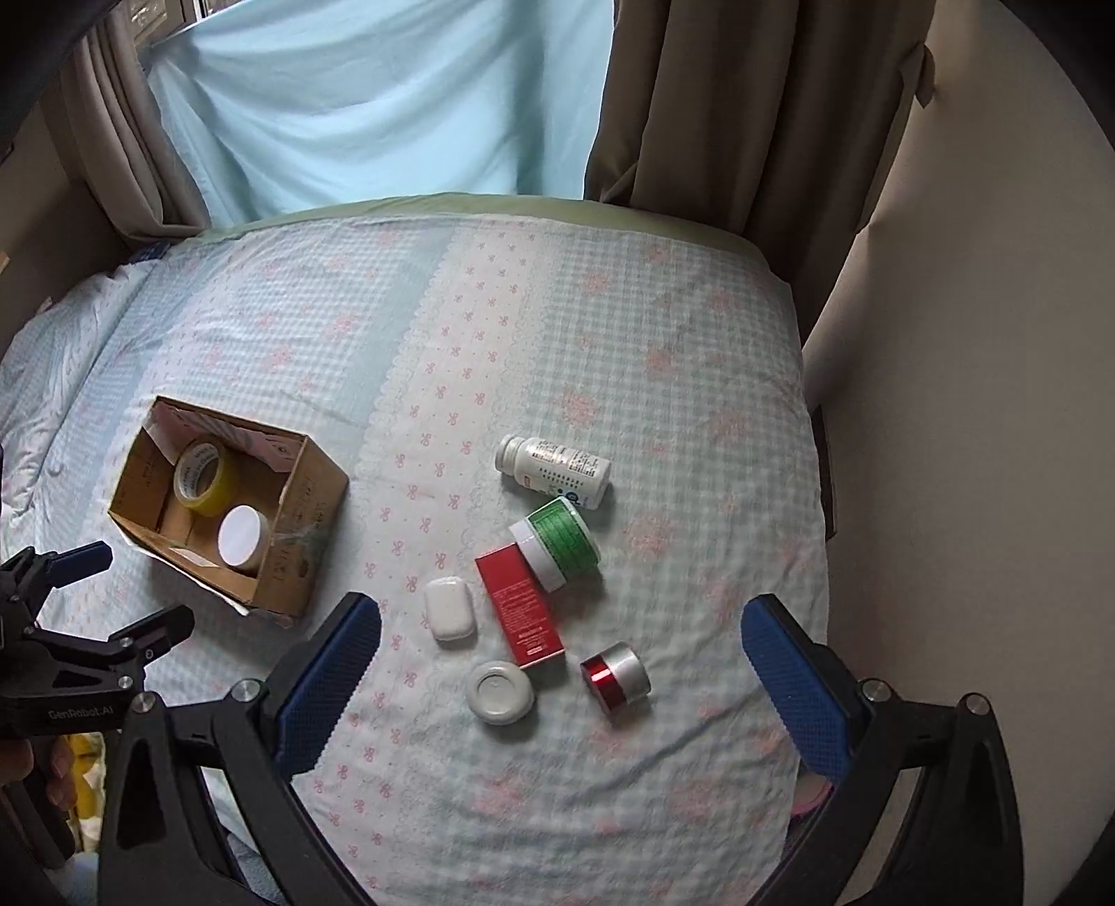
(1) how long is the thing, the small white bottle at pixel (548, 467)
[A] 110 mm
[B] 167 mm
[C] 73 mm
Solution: A
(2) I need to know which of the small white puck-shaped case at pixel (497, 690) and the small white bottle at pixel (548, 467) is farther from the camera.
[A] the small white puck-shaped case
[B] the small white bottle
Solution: B
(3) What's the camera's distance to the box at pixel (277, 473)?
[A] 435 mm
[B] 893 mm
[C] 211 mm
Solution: A
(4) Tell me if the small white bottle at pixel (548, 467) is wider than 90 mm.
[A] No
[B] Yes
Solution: A
